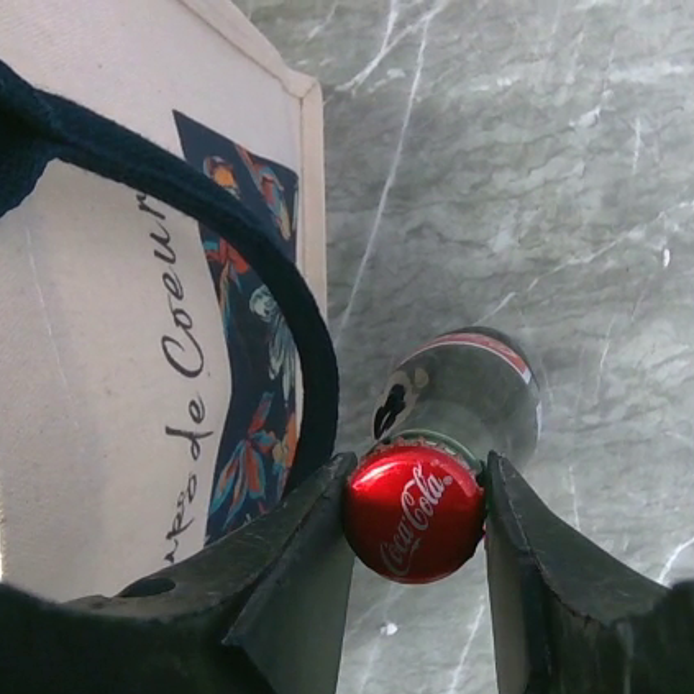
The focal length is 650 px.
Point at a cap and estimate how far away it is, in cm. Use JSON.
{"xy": [414, 515], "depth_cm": 12.2}
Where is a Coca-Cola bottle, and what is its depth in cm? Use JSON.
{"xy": [432, 392], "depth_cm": 19.5}
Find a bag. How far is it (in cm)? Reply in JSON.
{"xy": [140, 274], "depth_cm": 16.4}
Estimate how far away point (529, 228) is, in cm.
34.9
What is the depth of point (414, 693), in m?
0.388
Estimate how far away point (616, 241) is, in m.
0.345
